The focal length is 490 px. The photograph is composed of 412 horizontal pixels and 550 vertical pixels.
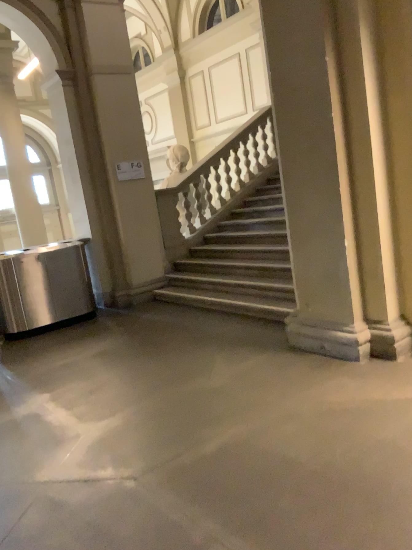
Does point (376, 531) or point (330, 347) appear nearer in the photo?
point (376, 531)

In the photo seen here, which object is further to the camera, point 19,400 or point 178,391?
point 19,400

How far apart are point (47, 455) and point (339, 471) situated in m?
1.69

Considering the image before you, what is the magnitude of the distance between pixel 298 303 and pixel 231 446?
5.61ft

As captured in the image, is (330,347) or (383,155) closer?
(383,155)

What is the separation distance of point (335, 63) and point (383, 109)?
1.54 feet

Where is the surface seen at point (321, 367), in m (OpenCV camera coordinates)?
(0.85, 0.69, 3.65)

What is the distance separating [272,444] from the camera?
2682 millimetres

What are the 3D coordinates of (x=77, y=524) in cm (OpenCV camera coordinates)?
(-59, 114, 225)

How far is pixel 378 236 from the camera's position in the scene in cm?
357

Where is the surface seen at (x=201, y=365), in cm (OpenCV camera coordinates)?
(-4, 74, 404)

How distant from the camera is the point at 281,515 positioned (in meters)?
2.10

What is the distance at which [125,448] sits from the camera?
2.87 metres

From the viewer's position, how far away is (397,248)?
3613 millimetres

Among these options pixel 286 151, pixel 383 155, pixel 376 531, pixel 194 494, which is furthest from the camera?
pixel 286 151

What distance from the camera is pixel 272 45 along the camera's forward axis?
372cm

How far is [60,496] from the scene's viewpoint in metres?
2.48

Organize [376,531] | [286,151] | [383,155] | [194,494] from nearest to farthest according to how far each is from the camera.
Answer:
[376,531] → [194,494] → [383,155] → [286,151]

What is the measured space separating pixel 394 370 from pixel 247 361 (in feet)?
3.71

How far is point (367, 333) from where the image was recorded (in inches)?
144

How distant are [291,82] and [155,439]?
2683 millimetres

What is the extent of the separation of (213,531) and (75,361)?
2.86m

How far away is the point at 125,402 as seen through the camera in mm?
3528
